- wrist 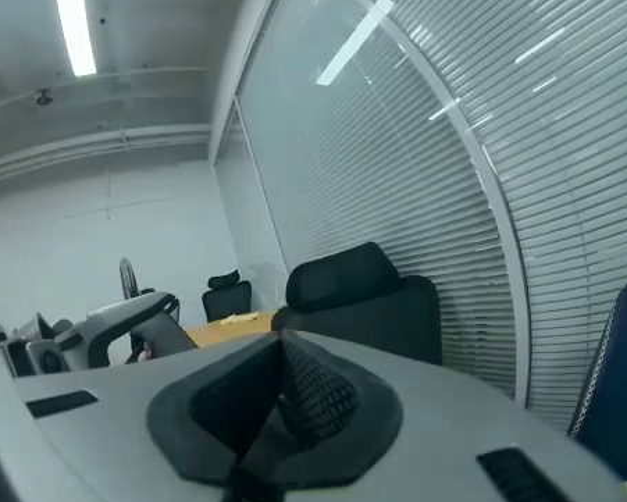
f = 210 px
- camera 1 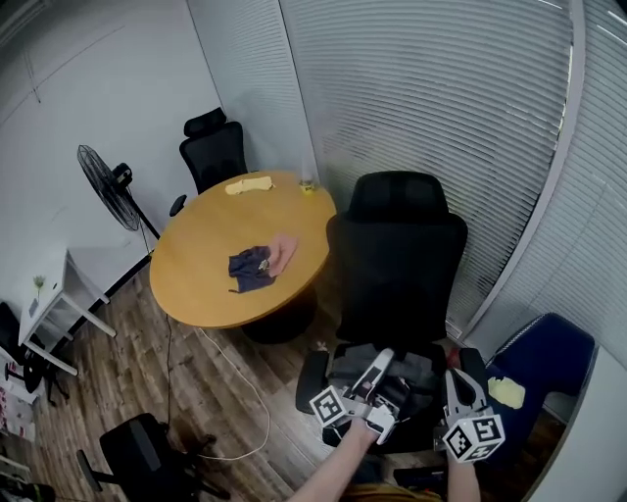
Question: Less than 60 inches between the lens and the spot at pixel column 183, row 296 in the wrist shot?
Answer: no

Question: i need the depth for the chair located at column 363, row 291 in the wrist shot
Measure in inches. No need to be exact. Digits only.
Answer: 26

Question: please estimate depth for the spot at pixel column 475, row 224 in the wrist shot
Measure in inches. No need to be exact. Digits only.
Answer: 19

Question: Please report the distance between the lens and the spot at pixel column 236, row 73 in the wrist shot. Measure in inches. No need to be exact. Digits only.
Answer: 47

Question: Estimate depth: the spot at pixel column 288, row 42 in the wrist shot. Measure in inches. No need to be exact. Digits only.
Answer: 30

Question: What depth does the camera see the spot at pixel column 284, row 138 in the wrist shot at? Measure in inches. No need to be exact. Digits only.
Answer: 39

